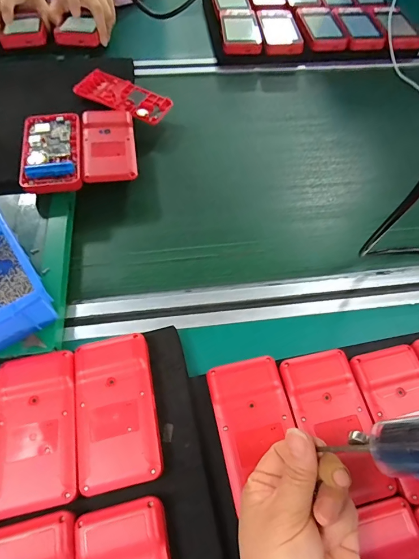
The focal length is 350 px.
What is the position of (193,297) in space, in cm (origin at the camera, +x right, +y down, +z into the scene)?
(-1.6, 2.0, 36.7)

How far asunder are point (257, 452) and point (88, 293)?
0.237 m

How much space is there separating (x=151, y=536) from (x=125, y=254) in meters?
0.279

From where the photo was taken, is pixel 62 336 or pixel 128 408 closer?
pixel 128 408

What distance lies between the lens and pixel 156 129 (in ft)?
1.658

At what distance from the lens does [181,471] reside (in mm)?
263

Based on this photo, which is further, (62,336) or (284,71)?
(284,71)

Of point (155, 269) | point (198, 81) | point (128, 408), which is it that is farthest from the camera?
point (198, 81)

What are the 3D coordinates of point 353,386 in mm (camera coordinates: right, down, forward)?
(125, 93, 286)

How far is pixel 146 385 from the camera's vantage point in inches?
11.32

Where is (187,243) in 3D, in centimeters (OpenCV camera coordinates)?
(-2.5, -4.1, 41.2)

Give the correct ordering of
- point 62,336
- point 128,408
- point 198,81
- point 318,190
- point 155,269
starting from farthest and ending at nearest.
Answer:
1. point 198,81
2. point 318,190
3. point 155,269
4. point 62,336
5. point 128,408

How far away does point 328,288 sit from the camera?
0.375 metres

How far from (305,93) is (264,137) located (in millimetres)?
135

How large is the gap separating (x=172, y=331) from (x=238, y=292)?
0.086m

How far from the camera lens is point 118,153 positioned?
0.438 metres

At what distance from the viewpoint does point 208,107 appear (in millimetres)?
558

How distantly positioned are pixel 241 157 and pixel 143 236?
7.68 inches

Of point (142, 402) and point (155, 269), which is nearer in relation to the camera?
point (142, 402)

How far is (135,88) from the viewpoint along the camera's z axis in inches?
20.54

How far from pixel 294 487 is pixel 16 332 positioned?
0.264 m

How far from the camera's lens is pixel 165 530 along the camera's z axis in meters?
0.238

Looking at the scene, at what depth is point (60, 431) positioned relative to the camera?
274mm
